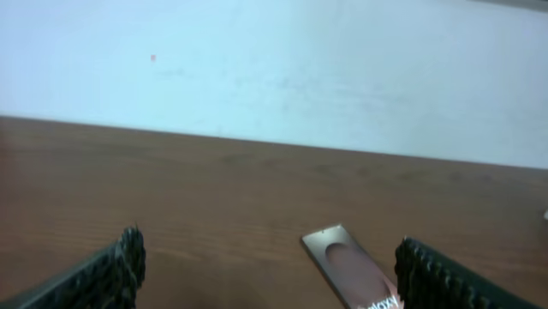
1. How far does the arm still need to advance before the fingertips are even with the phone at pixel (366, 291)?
Still 161 millimetres.
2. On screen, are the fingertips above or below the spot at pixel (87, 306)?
In the image, the fingertips are above the spot at pixel (87, 306).
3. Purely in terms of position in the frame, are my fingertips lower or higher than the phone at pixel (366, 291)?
In the frame, the fingertips appear higher than the phone at pixel (366, 291).
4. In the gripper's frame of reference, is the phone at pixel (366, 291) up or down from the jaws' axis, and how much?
You'd move 228 millimetres down.
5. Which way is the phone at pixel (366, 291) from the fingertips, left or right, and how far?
Maybe 110 millimetres to the right.
